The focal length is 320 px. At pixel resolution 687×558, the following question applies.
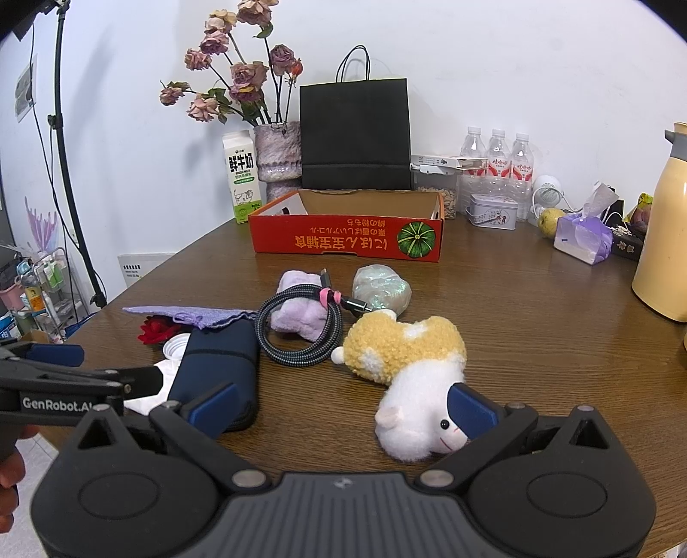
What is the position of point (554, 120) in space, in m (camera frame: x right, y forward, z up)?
(0.524, 0.562, 0.470)

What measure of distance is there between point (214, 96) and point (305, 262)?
51.3 centimetres

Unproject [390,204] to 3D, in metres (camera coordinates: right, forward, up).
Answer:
(0.098, 0.664, 0.227)

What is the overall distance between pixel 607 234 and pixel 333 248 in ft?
1.837

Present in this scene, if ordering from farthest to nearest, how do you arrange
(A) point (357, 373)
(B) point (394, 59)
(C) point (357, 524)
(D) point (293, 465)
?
1. (B) point (394, 59)
2. (A) point (357, 373)
3. (D) point (293, 465)
4. (C) point (357, 524)

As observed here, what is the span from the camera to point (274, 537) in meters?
0.040

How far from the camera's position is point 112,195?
988mm

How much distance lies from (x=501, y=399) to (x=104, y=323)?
0.518 metres

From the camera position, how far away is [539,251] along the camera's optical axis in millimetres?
521

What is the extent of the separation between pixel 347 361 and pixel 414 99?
0.694 m

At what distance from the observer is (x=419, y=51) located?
569 mm

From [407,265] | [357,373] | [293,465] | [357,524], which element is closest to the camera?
[357,524]

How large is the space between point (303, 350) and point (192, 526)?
264 mm

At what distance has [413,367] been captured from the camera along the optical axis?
0.220 meters

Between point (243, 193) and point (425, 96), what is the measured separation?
50.9cm

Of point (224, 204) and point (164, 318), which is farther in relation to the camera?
point (224, 204)

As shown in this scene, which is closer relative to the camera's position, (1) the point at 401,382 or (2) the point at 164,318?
(1) the point at 401,382

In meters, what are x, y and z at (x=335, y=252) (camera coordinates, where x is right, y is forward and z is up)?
(-0.014, 0.517, 0.092)

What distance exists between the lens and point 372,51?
0.594 meters

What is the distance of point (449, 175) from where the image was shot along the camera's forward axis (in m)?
0.624

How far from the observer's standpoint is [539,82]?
52.0cm

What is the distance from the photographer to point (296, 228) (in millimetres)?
505

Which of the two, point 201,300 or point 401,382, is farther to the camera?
point 201,300
